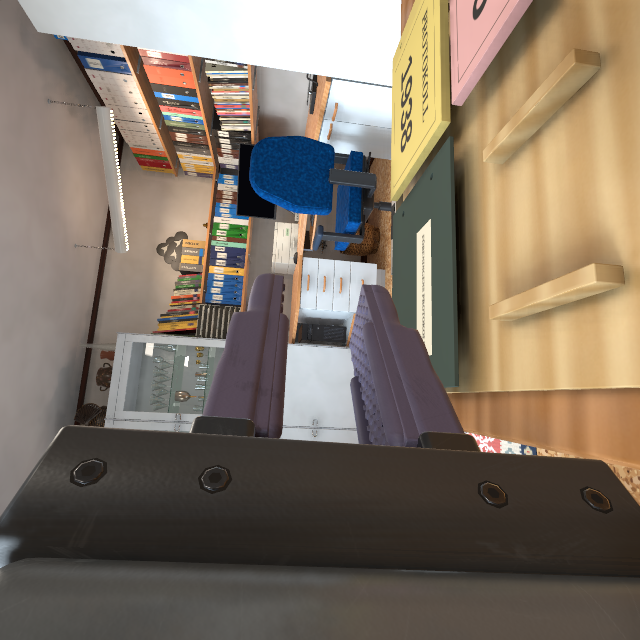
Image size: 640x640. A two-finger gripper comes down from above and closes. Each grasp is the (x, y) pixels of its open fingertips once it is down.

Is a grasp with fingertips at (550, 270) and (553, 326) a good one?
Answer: Yes

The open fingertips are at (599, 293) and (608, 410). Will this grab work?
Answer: No

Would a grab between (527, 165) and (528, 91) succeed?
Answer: Yes

